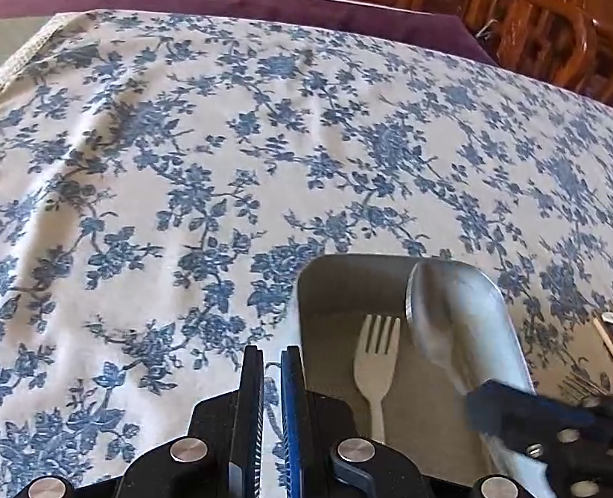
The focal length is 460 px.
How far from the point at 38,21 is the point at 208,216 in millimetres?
478

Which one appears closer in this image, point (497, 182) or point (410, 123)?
point (497, 182)

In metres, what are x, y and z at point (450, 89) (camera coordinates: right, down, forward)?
(0.191, -0.208, 0.557)

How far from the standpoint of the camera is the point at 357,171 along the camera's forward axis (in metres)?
0.382

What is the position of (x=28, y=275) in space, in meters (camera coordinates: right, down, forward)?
(-0.175, 0.017, 0.252)

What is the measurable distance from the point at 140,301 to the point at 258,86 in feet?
0.944

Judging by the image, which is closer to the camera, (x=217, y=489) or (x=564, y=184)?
(x=217, y=489)

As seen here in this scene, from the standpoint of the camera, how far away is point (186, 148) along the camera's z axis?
366mm

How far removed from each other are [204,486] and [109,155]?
1.080ft

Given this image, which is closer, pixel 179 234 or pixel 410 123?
pixel 179 234

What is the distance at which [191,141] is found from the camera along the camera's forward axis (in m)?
0.376

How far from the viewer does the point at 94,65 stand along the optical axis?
44.2 centimetres

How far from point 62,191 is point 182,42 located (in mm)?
281

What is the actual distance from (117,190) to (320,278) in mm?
176

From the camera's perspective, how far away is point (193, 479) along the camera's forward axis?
74mm

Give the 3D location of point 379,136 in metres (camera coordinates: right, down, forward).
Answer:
(0.072, -0.109, 0.435)

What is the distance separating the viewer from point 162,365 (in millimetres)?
238

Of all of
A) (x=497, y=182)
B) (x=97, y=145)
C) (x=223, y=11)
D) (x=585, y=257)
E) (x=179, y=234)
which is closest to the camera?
(x=179, y=234)

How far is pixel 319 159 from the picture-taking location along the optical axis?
0.383 metres

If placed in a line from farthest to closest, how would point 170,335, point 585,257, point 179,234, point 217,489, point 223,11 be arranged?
point 223,11, point 585,257, point 179,234, point 170,335, point 217,489

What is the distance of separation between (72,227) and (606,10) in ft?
5.453

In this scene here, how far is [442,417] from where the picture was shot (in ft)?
0.811

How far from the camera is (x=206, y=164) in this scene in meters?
0.355
